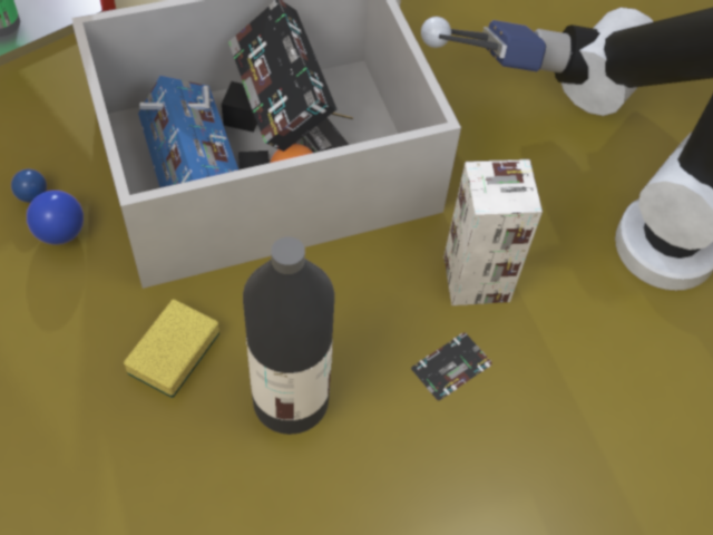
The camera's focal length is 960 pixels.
Report the depth value at the card at [451, 366].
Answer: roughly 115 centimeters
Please tell me the depth of the bottle at [289, 339] as seen from the camera.
Answer: roughly 91 centimeters
So how far away from us is the hex key at [196, 106] in this picture?
Answer: roughly 124 centimeters
Do you think the box at [490, 231] or pixel [355, 21] is closer to the camera?
Answer: the box at [490, 231]
